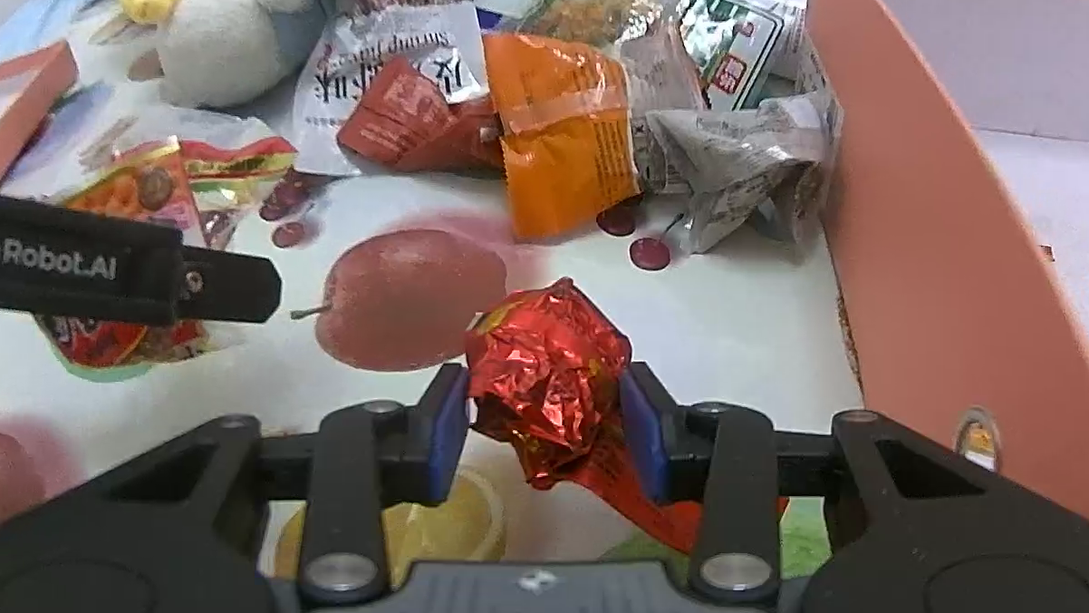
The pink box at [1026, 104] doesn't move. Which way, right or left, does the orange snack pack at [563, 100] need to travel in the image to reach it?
right
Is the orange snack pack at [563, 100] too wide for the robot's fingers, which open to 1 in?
Yes
